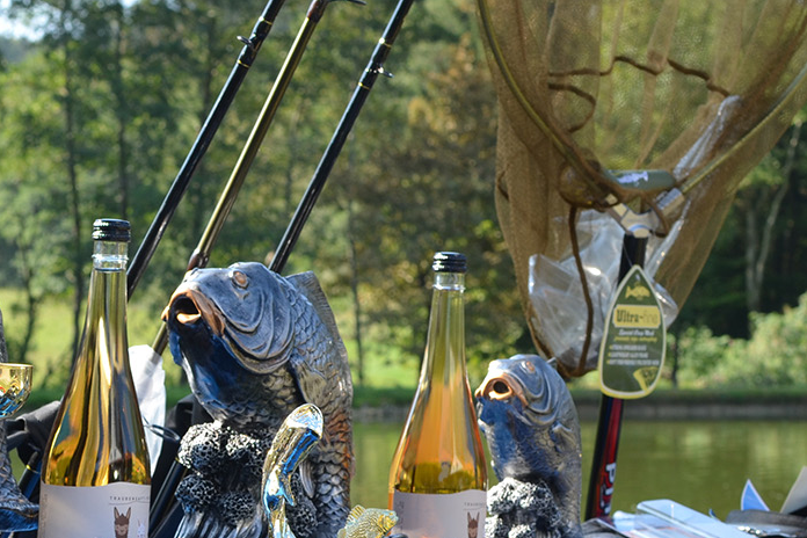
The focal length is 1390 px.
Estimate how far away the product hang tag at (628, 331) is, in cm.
238.3
